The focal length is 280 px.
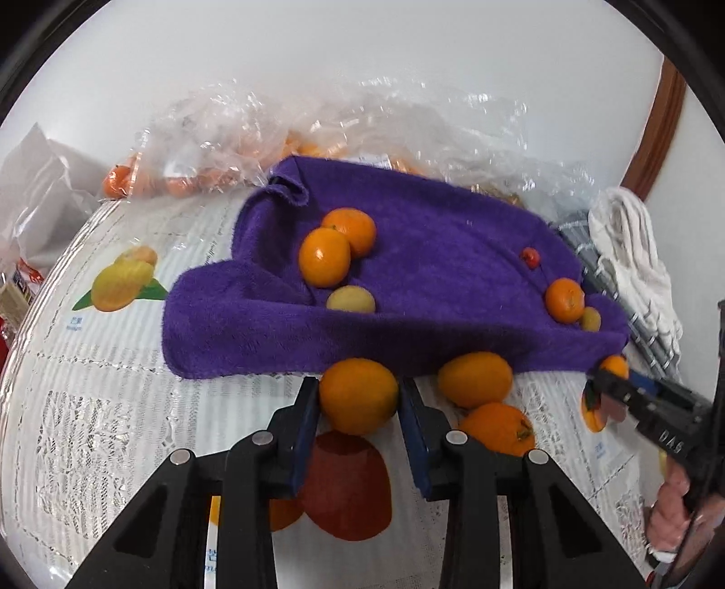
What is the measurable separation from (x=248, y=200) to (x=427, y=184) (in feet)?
0.631

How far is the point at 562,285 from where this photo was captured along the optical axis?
19.9 centimetres

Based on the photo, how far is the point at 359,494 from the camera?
10.3 cm

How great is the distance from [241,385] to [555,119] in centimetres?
56.4

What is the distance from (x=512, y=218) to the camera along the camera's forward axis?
0.292m

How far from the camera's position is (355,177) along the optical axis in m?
0.256

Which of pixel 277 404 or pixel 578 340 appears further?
pixel 578 340

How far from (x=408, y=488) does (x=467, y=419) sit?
4.2 centimetres

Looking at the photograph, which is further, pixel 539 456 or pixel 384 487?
pixel 384 487

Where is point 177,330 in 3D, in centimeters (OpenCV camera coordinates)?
(-8.5, 0.8, 11.1)

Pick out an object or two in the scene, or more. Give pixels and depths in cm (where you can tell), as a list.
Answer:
- orange [359, 394]: 10.5 cm
- purple towel [408, 272]: 20.1 cm
- yellow-green fruit [351, 299]: 14.3 cm
- tablecloth [113, 363]

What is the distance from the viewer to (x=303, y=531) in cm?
8.7

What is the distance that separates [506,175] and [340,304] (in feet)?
0.992

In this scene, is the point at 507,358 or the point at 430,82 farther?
the point at 430,82

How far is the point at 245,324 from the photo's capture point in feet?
0.367

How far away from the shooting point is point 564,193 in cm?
28.6

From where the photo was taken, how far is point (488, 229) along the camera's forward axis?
11.30 inches

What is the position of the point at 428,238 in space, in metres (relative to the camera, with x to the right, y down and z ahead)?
(0.064, -0.068, 0.242)
